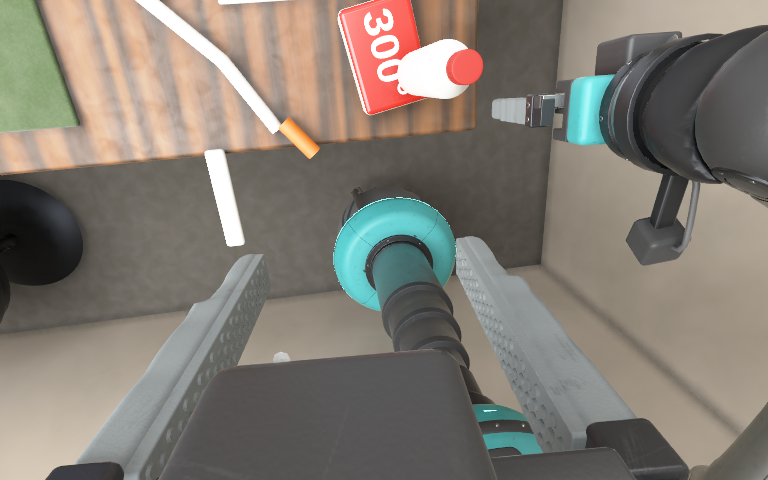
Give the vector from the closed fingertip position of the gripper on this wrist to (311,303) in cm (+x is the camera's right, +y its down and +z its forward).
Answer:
(-26.5, 23.0, 130.7)

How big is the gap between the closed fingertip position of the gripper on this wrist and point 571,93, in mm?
178

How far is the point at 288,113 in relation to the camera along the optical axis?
1.959 ft

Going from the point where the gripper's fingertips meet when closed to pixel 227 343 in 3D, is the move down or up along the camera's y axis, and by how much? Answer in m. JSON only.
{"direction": "down", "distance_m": 0.021}

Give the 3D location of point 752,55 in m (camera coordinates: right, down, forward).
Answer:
(0.133, -0.067, 0.141)

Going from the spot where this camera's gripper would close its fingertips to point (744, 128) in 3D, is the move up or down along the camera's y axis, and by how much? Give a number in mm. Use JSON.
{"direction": "up", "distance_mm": 50}

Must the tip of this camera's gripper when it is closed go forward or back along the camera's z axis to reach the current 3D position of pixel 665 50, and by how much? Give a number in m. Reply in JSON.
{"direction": "forward", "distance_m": 0.024}

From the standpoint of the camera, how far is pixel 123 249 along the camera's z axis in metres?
1.382

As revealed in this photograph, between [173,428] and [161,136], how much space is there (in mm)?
612

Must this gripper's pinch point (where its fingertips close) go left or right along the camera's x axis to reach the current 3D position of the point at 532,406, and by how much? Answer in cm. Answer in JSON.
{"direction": "right", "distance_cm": 4.4}

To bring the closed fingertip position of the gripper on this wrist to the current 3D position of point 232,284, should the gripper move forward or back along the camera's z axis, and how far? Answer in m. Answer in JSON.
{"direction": "back", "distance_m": 0.030}

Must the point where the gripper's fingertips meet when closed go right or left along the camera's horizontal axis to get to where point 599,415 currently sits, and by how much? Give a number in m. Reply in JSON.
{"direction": "right", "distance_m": 0.051}

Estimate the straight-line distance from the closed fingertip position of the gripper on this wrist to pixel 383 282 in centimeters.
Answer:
76.1

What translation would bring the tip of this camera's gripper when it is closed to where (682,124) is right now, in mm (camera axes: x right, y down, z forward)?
(145, -63, 10)

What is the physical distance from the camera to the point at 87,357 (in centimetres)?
126.7

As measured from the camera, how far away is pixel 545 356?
0.304ft

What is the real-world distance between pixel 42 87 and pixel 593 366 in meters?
0.722

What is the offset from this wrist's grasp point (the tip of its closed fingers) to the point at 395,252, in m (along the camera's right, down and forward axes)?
(0.039, 0.022, 0.838)

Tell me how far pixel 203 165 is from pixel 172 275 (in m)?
0.438

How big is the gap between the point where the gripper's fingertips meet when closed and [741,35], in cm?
19.1
